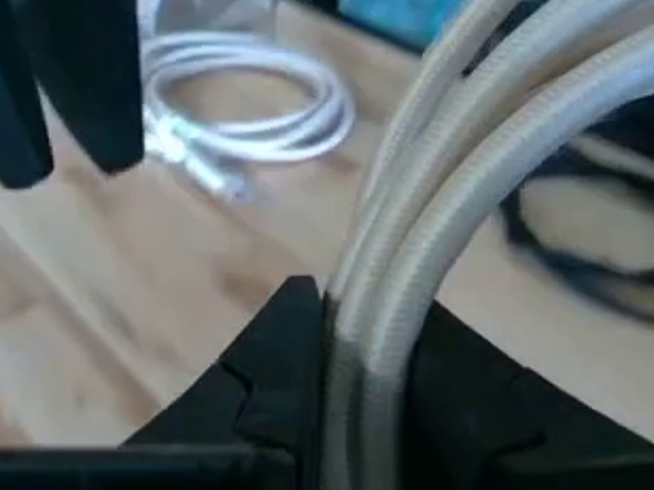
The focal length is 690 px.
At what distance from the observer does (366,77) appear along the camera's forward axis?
0.484 m

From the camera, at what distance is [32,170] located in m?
0.132

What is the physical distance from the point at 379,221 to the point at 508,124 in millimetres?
20

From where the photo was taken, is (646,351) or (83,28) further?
(646,351)

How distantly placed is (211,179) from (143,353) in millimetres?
123

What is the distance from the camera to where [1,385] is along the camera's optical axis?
263 mm

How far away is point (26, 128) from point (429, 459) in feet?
0.322

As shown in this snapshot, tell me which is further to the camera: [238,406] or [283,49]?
[283,49]

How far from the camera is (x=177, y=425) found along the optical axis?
0.206ft

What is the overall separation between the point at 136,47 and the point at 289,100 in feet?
0.965

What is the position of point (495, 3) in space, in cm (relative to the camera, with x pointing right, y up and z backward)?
(2.3, 3.3, -9.3)

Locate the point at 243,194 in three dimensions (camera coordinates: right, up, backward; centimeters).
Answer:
(-4.6, 2.8, -36.8)

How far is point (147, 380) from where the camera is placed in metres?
0.271

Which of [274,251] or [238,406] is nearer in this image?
[238,406]

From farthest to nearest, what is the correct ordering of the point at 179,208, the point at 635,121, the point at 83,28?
the point at 635,121 > the point at 179,208 > the point at 83,28

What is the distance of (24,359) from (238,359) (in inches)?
8.97

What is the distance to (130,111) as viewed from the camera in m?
0.158

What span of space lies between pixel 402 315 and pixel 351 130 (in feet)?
1.150

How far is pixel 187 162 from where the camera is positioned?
1.253 feet

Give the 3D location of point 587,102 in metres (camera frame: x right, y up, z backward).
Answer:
(0.030, 0.017, -0.081)

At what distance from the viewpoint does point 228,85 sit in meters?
0.460

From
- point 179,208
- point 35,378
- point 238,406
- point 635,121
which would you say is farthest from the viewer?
point 635,121

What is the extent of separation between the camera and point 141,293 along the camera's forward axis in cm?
30.6
